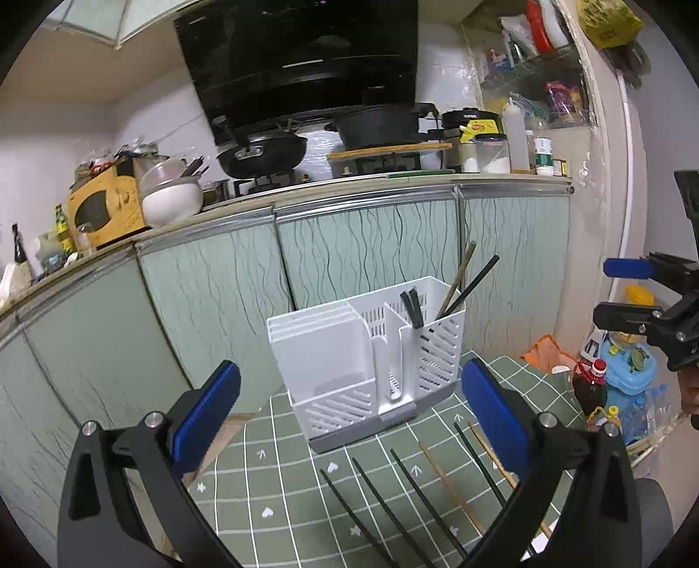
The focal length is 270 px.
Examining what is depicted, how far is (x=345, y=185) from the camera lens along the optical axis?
58.5 centimetres

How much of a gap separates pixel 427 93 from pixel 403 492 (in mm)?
1374

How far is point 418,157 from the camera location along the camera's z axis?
856 millimetres

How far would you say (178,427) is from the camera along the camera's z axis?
6.2 centimetres

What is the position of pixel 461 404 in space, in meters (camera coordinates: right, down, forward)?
(0.175, 0.180, 0.367)

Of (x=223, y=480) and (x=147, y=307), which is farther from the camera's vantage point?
(x=147, y=307)

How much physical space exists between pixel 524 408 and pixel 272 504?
1.077ft

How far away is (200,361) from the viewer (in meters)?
0.746

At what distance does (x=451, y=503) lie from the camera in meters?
0.222

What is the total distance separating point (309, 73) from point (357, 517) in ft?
4.037

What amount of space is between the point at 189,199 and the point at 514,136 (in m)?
0.958

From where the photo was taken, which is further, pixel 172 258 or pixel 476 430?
pixel 172 258

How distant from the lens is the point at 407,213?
0.614 metres

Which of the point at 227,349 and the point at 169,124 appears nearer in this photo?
the point at 227,349

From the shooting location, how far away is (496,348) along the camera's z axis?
2.522 feet

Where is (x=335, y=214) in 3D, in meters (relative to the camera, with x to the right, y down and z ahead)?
(-0.031, -0.174, 0.608)

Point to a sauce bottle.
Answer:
(590, 385)

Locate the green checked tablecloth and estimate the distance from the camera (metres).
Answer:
(302, 485), 0.275 metres

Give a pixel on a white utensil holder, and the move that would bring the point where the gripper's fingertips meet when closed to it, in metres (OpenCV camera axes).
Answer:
(323, 350), offset (-0.028, 0.033, 0.164)

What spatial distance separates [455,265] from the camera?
0.667 meters
